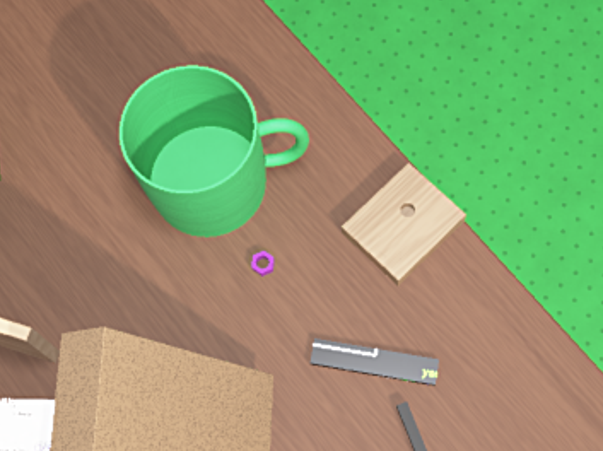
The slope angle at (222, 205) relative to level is 89 degrees.
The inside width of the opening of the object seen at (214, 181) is 95 millimetres.
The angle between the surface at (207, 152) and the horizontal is 0 degrees.
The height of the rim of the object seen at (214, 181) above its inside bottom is 98 millimetres.
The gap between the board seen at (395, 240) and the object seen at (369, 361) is 53 millimetres.
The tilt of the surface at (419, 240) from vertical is 90 degrees.
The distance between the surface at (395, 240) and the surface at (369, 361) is 95 millimetres.
